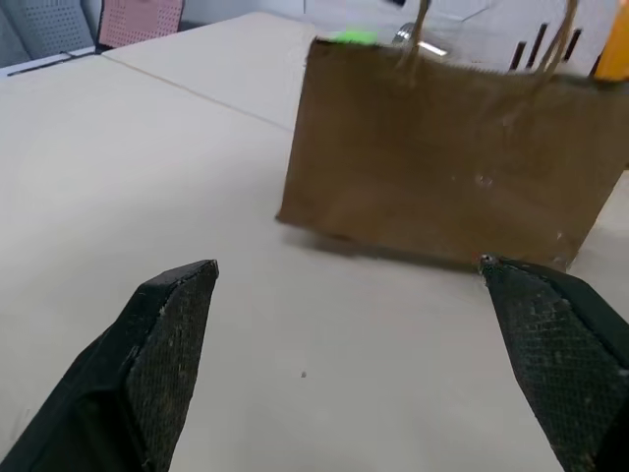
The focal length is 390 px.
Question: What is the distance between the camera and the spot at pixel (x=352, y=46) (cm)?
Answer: 23.4 centimetres

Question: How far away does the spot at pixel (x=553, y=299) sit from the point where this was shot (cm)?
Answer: 7.2 centimetres

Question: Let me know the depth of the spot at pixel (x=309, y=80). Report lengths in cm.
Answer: 24.6 centimetres

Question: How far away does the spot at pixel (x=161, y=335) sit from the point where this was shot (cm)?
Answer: 6.8 centimetres

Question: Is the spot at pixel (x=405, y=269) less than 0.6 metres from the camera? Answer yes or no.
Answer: Yes

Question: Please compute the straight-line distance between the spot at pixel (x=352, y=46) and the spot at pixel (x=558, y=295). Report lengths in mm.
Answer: 206 millimetres

